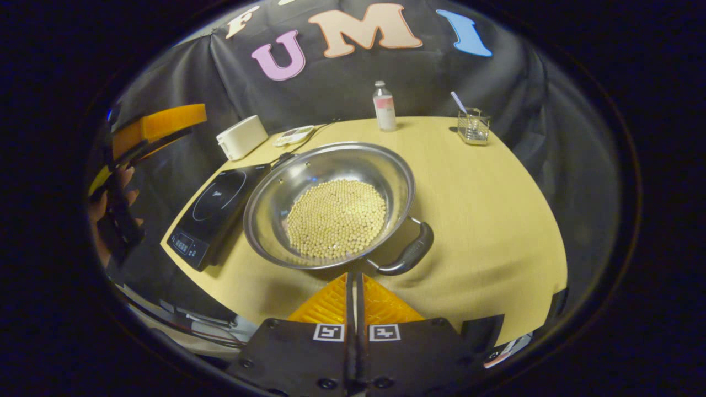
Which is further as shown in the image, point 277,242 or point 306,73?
point 306,73

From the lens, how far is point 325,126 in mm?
711

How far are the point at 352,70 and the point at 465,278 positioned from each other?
79.7 cm

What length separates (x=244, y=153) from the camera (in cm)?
65.5

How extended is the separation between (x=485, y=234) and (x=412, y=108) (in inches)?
24.40

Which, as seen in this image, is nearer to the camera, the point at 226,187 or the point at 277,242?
the point at 277,242

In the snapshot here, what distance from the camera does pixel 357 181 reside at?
36.6 centimetres

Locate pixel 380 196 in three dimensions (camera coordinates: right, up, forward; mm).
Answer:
(49, 15, 325)

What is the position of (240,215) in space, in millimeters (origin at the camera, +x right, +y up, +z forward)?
(-260, -33, 351)

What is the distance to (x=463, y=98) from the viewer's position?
485 millimetres

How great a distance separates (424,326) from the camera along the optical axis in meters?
0.065

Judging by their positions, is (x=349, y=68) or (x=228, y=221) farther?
(x=349, y=68)

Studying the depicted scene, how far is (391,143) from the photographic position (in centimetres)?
48.4

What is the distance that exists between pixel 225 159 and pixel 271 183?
0.603 m

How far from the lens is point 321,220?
0.310 m

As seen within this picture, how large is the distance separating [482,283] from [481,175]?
266 mm

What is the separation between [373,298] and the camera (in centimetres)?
10.8

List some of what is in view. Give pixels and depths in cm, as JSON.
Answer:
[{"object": "wooden table", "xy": [485, 193], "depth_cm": 28.5}, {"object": "steel pot", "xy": [331, 165], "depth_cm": 37.4}, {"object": "black induction cooktop", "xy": [212, 207], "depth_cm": 33.8}]
